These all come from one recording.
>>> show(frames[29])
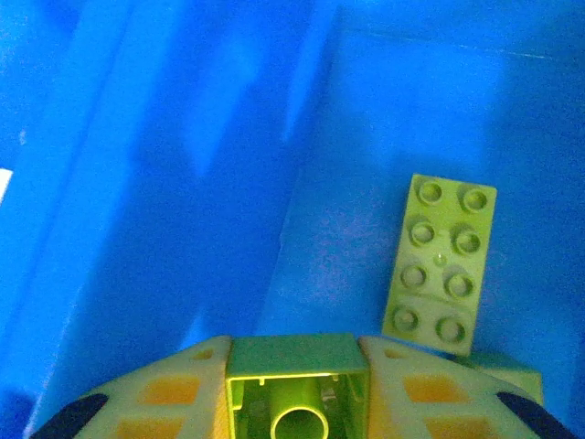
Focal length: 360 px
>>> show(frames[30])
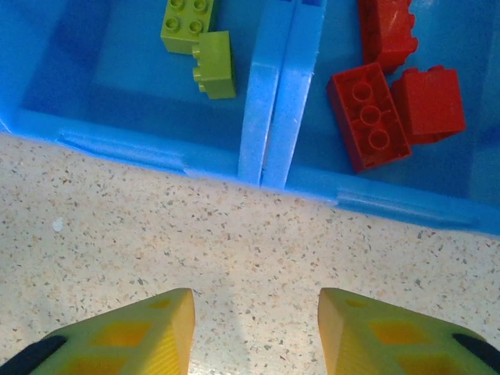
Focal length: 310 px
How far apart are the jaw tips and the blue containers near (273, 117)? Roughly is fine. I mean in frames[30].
3 in
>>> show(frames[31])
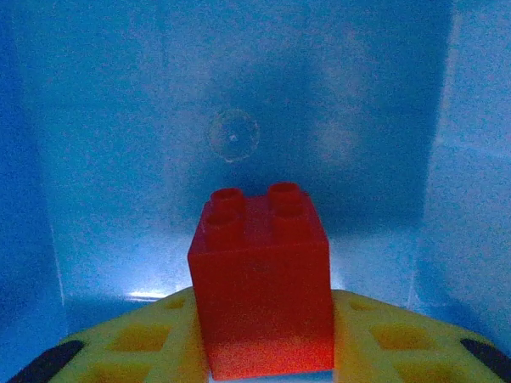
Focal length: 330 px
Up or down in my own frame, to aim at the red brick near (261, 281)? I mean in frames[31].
Up
